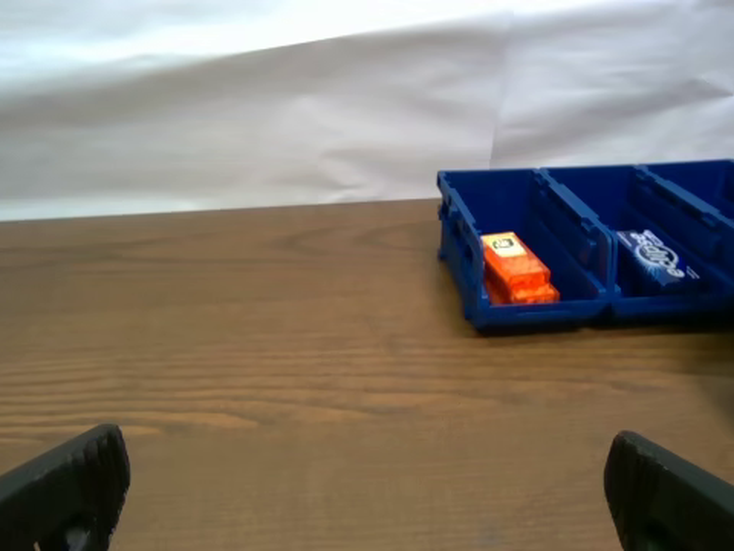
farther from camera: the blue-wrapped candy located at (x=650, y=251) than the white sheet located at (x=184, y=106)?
no
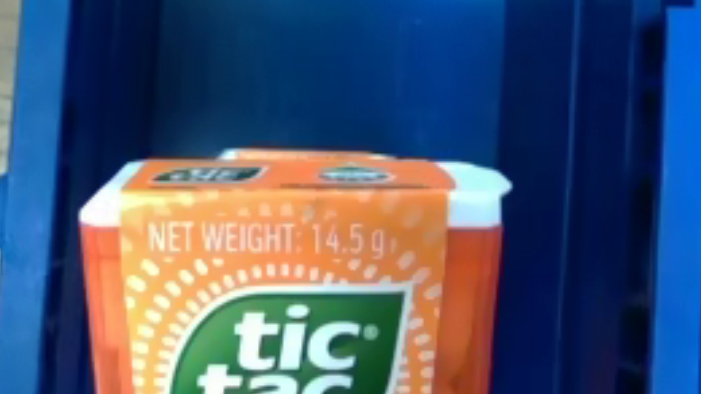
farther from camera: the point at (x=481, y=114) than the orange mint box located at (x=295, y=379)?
yes
